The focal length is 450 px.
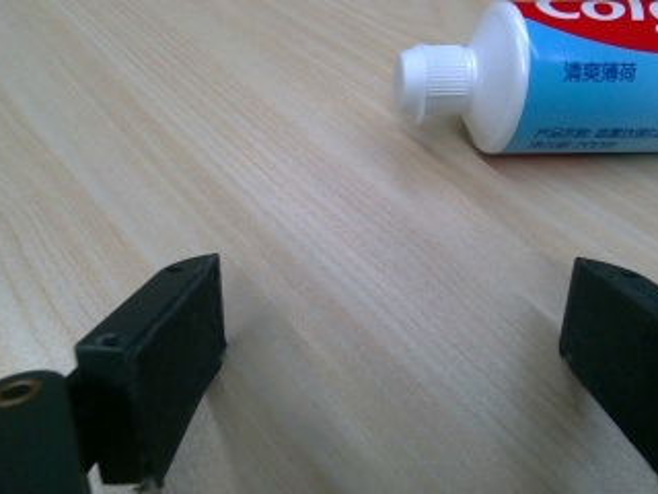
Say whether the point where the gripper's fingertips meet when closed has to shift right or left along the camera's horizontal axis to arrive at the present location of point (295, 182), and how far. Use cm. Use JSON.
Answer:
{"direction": "left", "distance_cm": 2.3}

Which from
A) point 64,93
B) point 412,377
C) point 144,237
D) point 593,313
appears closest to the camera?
point 593,313

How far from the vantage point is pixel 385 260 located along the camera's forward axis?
11.4 centimetres

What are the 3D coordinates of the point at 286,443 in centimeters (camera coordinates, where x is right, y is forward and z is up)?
(-0.9, 9.4, -4.1)

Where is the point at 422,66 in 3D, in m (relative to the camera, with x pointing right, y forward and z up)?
(0.023, 0.110, 0.045)

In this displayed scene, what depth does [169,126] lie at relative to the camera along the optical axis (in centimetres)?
13.9

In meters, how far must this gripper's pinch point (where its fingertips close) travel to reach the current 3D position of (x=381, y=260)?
0.004

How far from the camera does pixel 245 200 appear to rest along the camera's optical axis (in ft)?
0.409

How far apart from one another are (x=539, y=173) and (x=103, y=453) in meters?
0.122

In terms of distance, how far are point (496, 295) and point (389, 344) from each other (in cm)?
2.9

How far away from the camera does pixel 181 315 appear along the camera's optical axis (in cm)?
7.2

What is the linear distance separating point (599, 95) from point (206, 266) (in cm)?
9.7

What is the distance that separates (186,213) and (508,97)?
0.088 metres

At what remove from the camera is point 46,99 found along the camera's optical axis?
14.7 centimetres

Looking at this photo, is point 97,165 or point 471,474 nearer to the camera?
point 471,474

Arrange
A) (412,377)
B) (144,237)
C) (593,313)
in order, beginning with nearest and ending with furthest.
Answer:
(593,313) → (412,377) → (144,237)

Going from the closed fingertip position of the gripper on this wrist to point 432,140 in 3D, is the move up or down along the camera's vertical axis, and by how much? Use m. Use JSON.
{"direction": "up", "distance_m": 0.038}

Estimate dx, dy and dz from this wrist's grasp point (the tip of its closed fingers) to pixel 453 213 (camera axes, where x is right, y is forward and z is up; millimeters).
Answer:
(20, 8, 16)

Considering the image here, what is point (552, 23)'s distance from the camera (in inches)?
3.98

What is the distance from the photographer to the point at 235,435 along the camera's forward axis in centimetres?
9.5

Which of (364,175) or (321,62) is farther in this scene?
(321,62)

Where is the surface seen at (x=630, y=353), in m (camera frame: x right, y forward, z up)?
(0.048, 0.069, -0.017)

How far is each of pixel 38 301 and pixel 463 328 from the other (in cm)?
10.3

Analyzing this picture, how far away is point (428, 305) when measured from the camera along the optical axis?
107mm

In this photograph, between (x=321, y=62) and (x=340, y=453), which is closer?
(x=340, y=453)

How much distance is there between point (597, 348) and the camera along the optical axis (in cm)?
7.7
